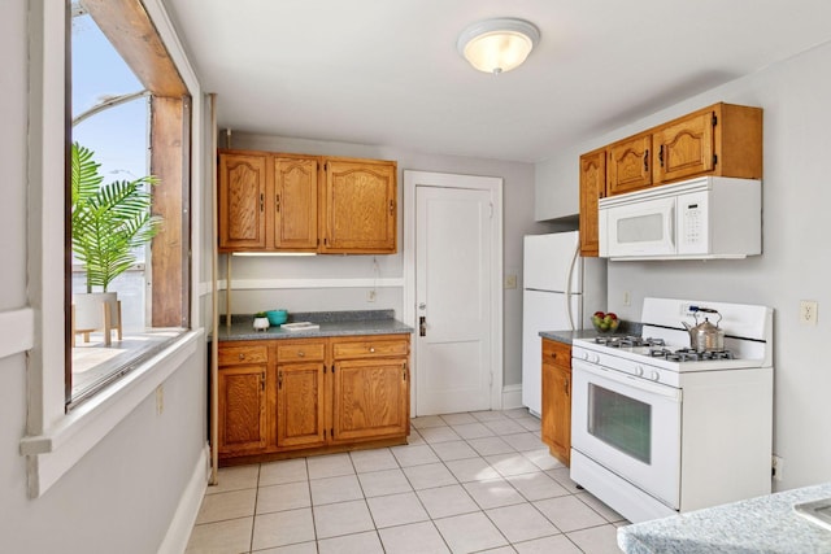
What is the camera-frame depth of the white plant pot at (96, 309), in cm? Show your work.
Edge pixels: (74, 311), (119, 311)
Real size across the line of sight: about 15.1 cm
Apparent size = 119 - 74 = 45 px
Focal length: about 460 px
Distance = focal length * real size / apparent size = 460 * 15.1 / 45 = 154.4 cm
